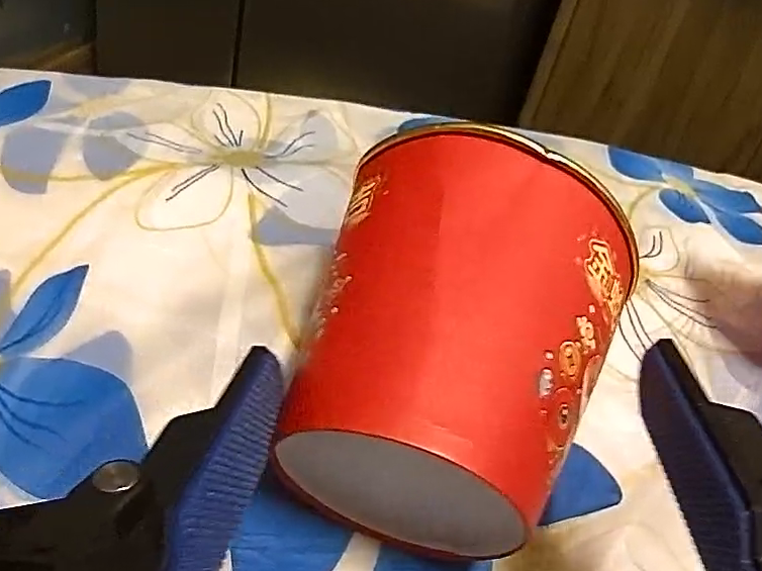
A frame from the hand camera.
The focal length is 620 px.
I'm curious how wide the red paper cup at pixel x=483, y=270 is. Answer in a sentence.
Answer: A grasp on the red paper cup at pixel x=483, y=270 requires a jaw opening of about 56 millimetres.
